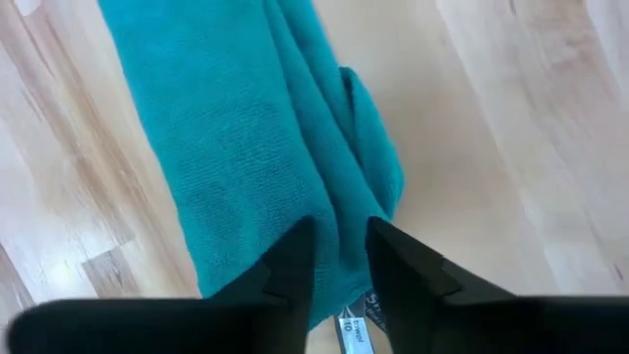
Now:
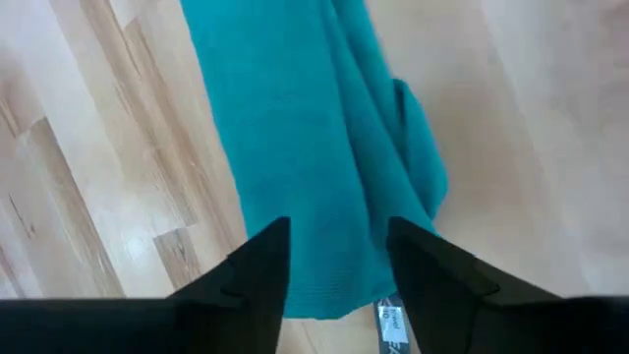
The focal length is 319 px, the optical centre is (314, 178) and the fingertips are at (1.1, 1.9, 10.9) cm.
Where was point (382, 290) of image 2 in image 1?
[346, 299]
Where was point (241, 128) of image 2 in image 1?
[173, 128]
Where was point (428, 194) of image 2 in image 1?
[385, 191]
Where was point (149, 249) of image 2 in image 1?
[78, 276]
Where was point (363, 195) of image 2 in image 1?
[326, 192]
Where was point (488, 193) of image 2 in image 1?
[448, 187]
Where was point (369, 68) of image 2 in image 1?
[313, 55]
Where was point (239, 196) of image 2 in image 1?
[176, 205]
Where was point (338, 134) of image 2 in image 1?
[288, 125]
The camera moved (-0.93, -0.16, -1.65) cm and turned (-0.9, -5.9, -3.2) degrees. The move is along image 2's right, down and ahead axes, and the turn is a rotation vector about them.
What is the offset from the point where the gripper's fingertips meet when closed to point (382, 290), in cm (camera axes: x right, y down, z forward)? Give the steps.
In image 1: (346, 299)
Lens distortion: small
Without the rotation = (346, 299) rotated by (0.9, 5.9, 3.2) degrees = (373, 298)
Shift in x = 373 - 382 = -9 px, too small to triangulate
Depth by eye ≈ 14.7 cm
Right of the camera = (x - centre x) * depth / focal length = (382 - 314) * 14.7 / 319 = 3.1 cm
Down from the camera = (y - centre y) * depth / focal length = (290 - 178) * 14.7 / 319 = 5.2 cm
From the fingertips = (right, down, depth) - fingertips = (3.1, 5.2, 14.7) - (1.1, 1.9, 10.9) = (2.0, 3.3, 3.8) cm
Is that point where the fingertips would close? no
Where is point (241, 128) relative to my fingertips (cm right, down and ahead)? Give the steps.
In image 1: (173, 128)
Lens distortion: small
Without the rotation = (173, 128) rotated by (0.9, 5.9, 3.2) degrees = (213, 118)
Shift in x = 213 - 241 = -28 px
Pixels from centre = 213 - 314 = -101 px
Depth = (focal length * move right - pixels from centre * move ahead) / shift = (319 * (-0.93) - (-101) * (-1.65)) / (-28) = (-296.67 - 166.65) / (-28) = -463.32 / (-28) = 16.5 cm
Right of the camera = (x - centre x) * depth / focal length = (241 - 314) * 16.5 / 319 = -3.8 cm
Down from the camera = (y - centre y) * depth / focal length = (128 - 178) * 16.5 / 319 = -2.6 cm
From the fingertips = (right, down, depth) - fingertips = (-3.8, -2.6, 16.5) - (1.1, 1.9, 10.9) = (-4.9, -4.5, 5.6) cm
Is that point where the fingertips would close? no
